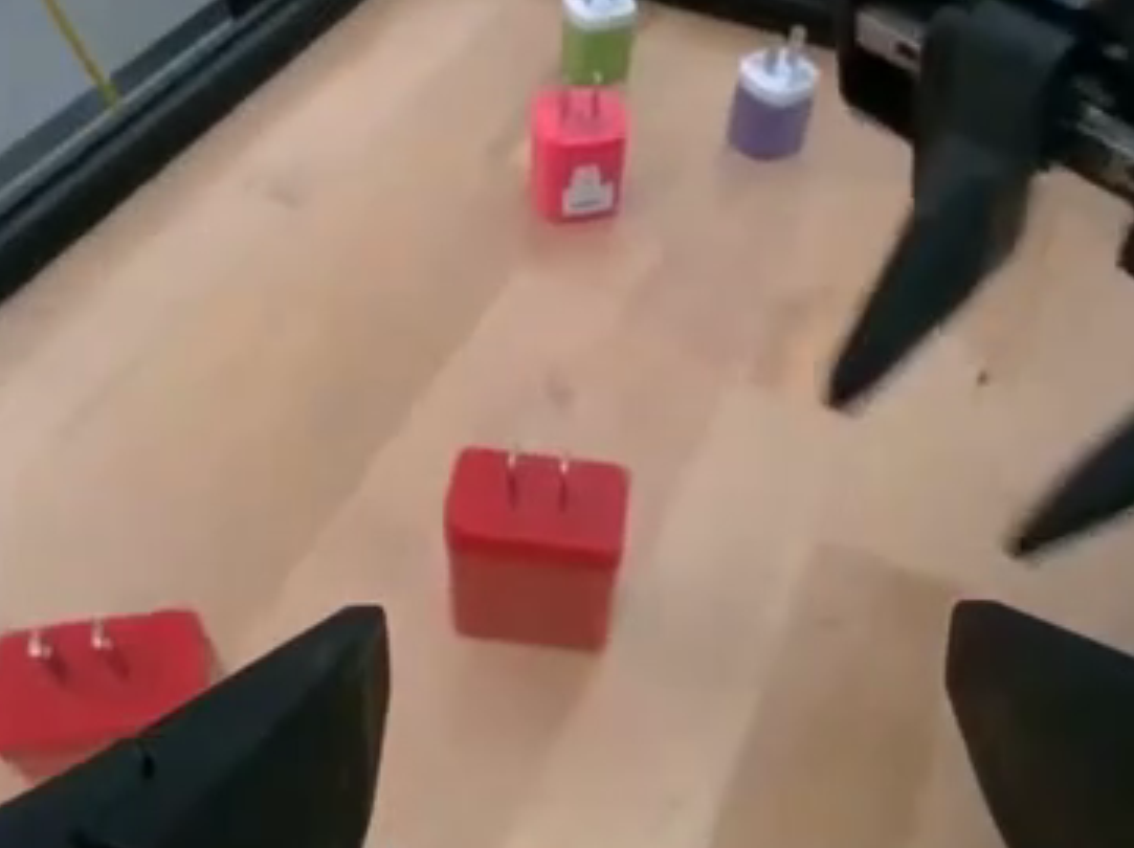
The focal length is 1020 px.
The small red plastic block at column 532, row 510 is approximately 4.3 cm in width.
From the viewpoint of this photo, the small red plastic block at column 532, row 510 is 25.6 cm away.
